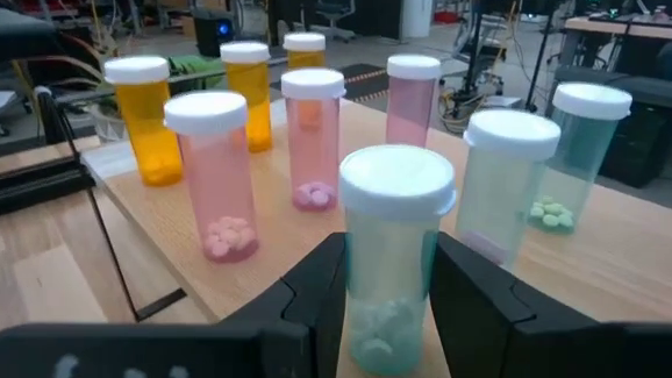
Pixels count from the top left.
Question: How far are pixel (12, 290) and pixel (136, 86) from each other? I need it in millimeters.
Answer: That's roughly 283 millimeters.

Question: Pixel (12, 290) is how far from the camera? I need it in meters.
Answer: Estimated at 0.337 meters.

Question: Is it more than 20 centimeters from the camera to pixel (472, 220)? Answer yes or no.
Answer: no

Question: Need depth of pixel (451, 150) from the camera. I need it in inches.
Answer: Estimated at 9.5 inches.

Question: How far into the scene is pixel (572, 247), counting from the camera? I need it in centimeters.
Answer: It's 15.9 centimeters away.

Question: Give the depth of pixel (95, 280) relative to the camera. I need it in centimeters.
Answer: Around 34.7 centimeters.

